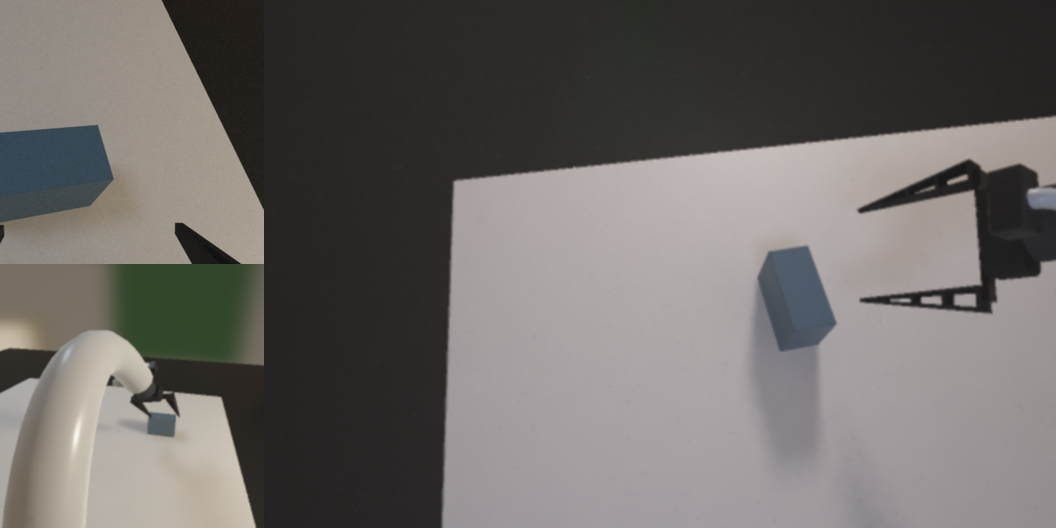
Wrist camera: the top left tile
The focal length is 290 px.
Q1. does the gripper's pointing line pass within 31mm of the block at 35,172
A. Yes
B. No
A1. B. No

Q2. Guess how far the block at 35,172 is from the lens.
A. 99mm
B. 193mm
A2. B. 193mm

